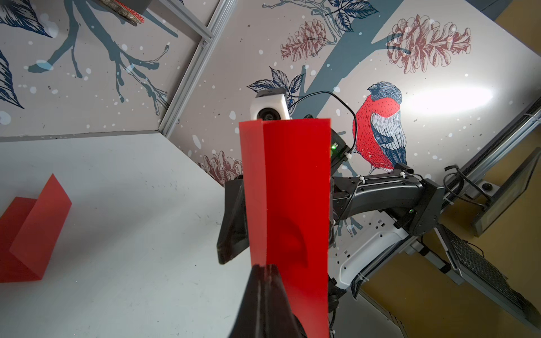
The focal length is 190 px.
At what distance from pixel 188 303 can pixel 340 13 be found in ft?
2.912

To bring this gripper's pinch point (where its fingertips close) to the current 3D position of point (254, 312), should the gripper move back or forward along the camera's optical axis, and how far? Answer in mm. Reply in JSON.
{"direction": "back", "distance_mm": 30}

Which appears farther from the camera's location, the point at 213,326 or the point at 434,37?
the point at 434,37

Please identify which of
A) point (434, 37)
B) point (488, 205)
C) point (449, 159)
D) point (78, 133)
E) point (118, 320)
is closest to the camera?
point (118, 320)

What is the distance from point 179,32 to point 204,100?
0.767ft

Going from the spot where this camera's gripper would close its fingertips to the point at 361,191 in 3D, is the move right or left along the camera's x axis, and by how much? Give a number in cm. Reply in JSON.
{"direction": "right", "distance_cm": 16.1}

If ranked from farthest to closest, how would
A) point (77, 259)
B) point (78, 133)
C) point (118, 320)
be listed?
point (78, 133)
point (77, 259)
point (118, 320)

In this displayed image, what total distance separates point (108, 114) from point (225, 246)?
0.724 meters

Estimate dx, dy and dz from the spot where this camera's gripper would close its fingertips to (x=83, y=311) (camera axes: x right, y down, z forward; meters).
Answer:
(-0.267, 0.149, 0.179)

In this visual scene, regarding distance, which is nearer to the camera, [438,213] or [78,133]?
[438,213]

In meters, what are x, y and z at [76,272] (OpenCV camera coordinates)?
(-0.305, 0.161, 0.302)

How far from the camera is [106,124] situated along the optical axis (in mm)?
625

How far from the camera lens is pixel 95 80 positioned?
0.534 metres

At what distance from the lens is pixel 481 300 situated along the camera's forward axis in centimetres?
74.9

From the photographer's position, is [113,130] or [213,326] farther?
[113,130]

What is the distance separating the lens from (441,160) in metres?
0.667

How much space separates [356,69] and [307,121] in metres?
0.732

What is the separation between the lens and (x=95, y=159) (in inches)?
19.50

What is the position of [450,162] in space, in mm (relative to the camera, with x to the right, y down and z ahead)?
(643, -9, 661)

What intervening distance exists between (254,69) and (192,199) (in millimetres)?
511

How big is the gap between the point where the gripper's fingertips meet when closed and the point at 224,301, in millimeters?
403

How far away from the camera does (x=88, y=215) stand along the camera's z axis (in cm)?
38.0

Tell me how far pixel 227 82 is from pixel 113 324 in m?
0.736

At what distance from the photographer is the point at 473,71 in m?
0.602

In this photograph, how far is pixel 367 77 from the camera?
2.194 ft

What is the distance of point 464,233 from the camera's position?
27.90 inches

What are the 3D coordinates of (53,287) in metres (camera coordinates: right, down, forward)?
(-0.310, 0.167, 0.274)
